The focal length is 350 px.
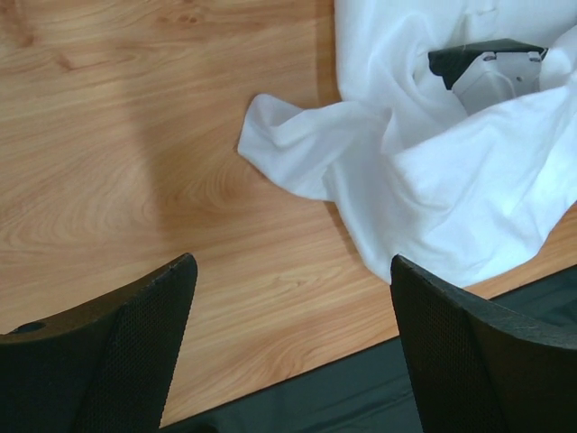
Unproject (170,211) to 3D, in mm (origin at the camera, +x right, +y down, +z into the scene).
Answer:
(-81, -5, 229)

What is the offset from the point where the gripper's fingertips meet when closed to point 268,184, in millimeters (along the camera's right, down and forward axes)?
(-17, -44, 93)

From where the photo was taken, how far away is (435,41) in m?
0.215

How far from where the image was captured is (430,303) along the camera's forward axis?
10.5 cm

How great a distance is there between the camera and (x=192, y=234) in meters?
0.237

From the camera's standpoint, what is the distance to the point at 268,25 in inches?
8.57

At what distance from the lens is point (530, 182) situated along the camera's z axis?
0.233m

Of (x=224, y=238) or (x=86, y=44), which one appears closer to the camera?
(x=86, y=44)

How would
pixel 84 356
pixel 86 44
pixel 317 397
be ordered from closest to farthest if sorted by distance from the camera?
pixel 84 356 → pixel 86 44 → pixel 317 397

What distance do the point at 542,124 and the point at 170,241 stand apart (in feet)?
0.763

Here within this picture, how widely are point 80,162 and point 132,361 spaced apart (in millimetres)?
160

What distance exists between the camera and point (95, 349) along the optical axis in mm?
75

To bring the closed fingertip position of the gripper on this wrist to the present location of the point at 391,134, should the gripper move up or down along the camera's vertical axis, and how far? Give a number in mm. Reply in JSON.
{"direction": "up", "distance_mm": 68}

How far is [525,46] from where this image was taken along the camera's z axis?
7.80 inches

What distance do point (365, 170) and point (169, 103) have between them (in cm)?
12.7

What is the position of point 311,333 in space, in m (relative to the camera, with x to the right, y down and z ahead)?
(0.014, 0.092, 0.283)

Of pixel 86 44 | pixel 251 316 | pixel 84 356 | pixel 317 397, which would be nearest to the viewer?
pixel 84 356

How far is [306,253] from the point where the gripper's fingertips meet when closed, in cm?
11.5

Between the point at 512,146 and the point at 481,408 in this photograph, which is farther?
the point at 512,146

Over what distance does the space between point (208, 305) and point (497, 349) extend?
21.2 centimetres

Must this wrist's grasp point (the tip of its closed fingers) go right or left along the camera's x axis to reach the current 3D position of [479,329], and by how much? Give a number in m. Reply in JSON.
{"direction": "right", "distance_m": 0.043}

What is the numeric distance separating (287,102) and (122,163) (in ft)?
0.363

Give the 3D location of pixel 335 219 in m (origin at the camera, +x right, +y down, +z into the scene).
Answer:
(0.031, 0.000, 0.264)

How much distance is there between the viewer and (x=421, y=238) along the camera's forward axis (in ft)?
0.688

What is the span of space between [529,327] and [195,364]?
23.9 centimetres

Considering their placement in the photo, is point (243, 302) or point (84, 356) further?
point (243, 302)

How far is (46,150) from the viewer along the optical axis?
0.201m
